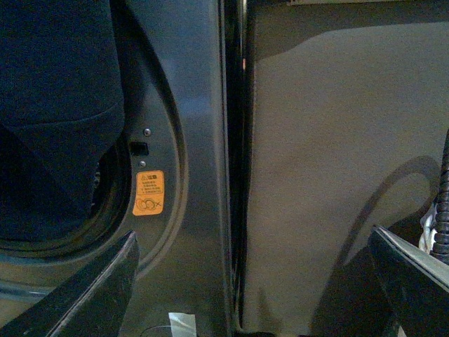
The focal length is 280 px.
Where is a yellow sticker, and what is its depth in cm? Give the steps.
Position in the image: (149, 192)
Edges: (135, 193), (164, 193)
Span in the image = 164 − 135 = 29 px
True span ≈ 3.4 cm
Distance from the camera = focal length × true span / span in the image = 280 × 3.4 / 29 = 32.8 cm
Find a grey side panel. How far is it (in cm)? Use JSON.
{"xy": [330, 154], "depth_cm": 29.6}
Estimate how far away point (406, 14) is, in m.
0.224
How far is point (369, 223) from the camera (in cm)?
33.7
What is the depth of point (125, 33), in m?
0.232
